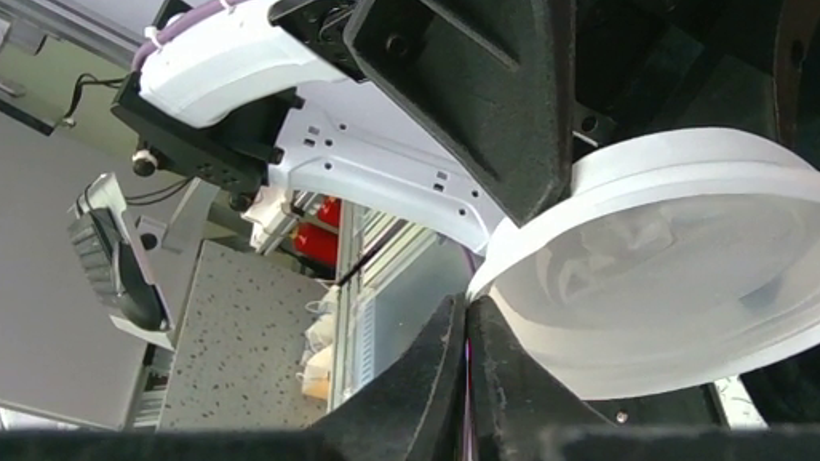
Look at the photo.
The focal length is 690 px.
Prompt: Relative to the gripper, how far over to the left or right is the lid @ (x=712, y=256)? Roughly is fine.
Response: 0.06 meters right

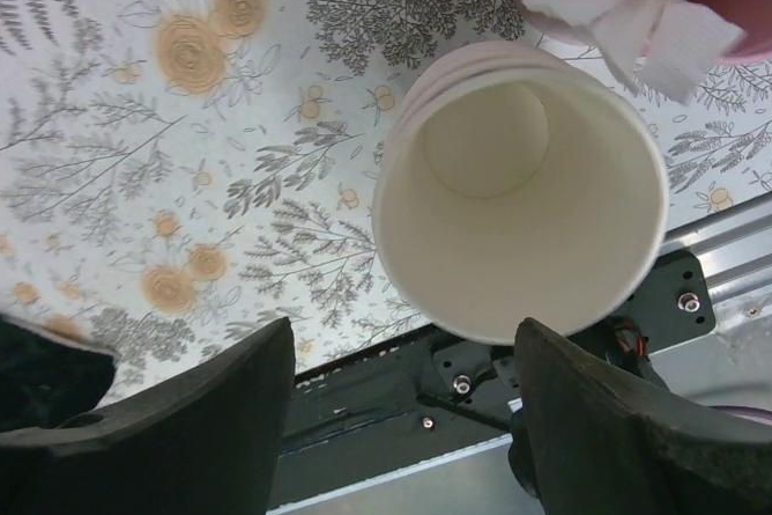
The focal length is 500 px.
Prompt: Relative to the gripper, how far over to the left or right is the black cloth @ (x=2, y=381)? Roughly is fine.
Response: 0.32 meters left

